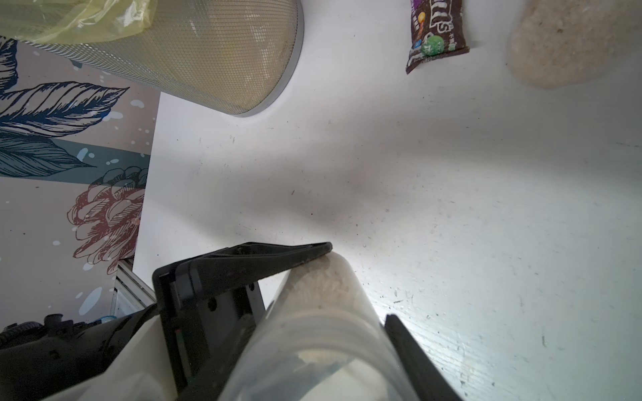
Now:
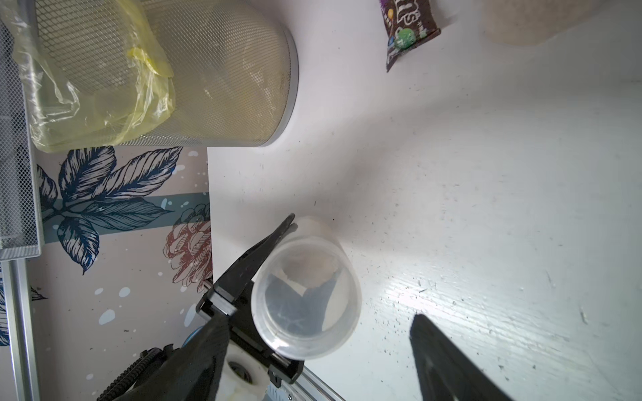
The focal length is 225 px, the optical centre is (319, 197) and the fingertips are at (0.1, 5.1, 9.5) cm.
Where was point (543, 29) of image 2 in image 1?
[563, 76]
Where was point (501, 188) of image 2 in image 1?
[494, 212]
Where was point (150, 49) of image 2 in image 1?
out of view
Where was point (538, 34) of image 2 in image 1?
[558, 80]
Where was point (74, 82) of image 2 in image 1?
out of view
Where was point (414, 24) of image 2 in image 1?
[446, 35]
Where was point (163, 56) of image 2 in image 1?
out of view
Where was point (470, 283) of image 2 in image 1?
[448, 299]
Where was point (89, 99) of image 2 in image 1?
out of view
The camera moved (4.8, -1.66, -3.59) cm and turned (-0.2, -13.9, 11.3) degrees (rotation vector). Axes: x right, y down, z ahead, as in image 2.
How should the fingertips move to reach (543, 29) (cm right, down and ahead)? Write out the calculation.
Same point in image 1: (563, 76)
Lens distortion: small
With the camera's turn undone = (563, 76) rotated by (0.2, 13.9, -11.3) degrees = (682, -41)
Disparity in x = 682 − 543 = 139 px
Pixels from centre = 682 − 319 = 363 px
Depth = (focal length × move right − pixels from centre × move ahead) / disparity = (225 × 4.8 − 363 × (-3.59)) / 139 = (1080 − (-1303.17)) / 139 = 2383.17 / 139 = 17.1 cm
Right of the camera ≈ 17.1 cm
Down from the camera ≈ -11.9 cm
From the fingertips = (right, down, depth) − fingertips = (17.1, -11.9, 17.1) − (0.1, 5.1, 9.5) = (17.0, -17.0, 7.6) cm
Between the fingers? no
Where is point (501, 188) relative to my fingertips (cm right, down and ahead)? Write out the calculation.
Same point in image 1: (494, 212)
Lens distortion: small
With the camera's turn undone = (494, 212) rotated by (0.2, 13.9, -11.3) degrees = (604, 165)
Disparity in x = 604 − 501 = 103 px
Pixels from centre = 604 − 319 = 285 px
Depth = (focal length × move right − pixels from centre × move ahead) / disparity = (225 × 4.8 − 285 × (-3.59)) / 103 = (1080 − (-1023.15)) / 103 = 2103.15 / 103 = 20.4 cm
Right of the camera = (x − centre x) × depth / focal length = (501 − 319) × 20.4 / 225 = 16.5 cm
Down from the camera = (y − centre y) × depth / focal length = (188 − 197) × 20.4 / 225 = -0.8 cm
From the fingertips = (right, down, depth) − fingertips = (16.5, -0.8, 20.4) − (0.1, 5.1, 9.5) = (16.4, -5.9, 10.9) cm
Between the fingers? no
